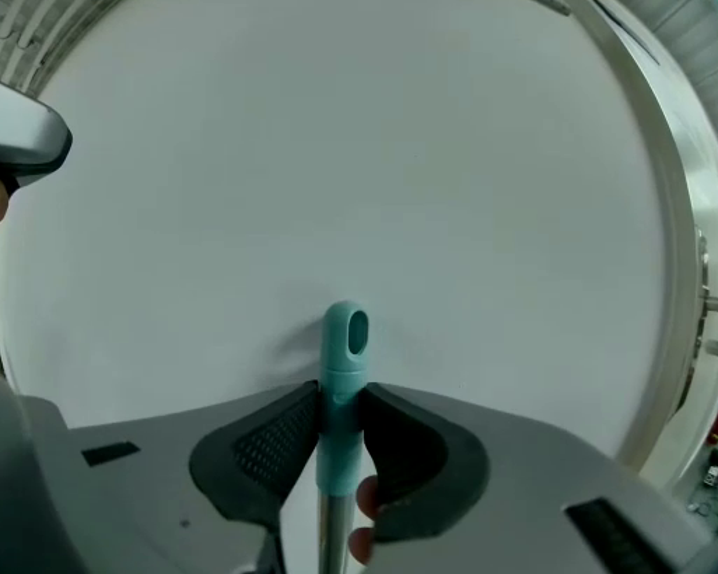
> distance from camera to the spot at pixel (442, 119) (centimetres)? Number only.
11.3
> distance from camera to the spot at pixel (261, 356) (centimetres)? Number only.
12.2
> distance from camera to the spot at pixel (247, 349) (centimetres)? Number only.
12.2
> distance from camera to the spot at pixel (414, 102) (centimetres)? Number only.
11.2
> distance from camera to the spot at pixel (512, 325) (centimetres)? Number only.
12.3
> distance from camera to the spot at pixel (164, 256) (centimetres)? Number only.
11.7
